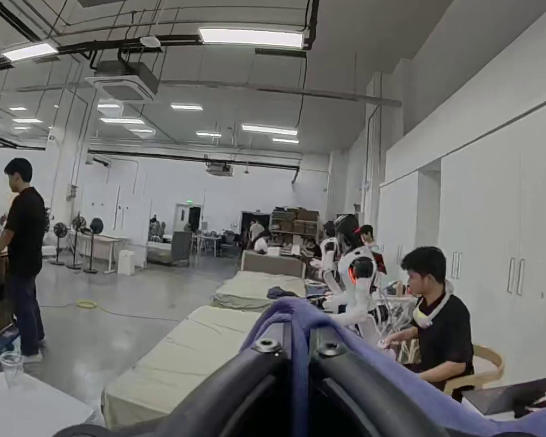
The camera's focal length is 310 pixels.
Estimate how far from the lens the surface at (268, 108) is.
725.2 centimeters

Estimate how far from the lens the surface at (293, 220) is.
778.1 centimeters

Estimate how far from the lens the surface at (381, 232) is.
525.8 centimeters

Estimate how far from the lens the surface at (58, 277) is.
476.8 centimeters

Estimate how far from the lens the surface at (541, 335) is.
133.2 centimeters

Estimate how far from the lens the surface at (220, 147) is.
801.4 centimeters

